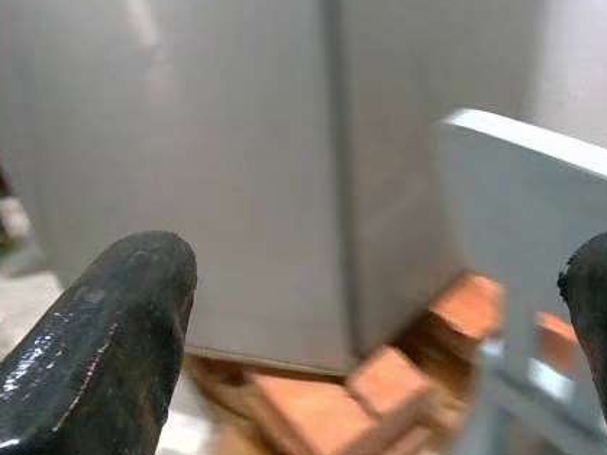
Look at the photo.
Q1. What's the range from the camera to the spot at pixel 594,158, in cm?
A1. 40.3

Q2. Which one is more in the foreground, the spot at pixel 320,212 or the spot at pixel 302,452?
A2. spot at pixel 320,212

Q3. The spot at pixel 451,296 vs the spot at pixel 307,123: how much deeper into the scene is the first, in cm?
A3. 32.4

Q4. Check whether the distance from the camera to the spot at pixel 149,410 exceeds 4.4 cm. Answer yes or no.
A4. yes

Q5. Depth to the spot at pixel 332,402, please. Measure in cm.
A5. 80.4

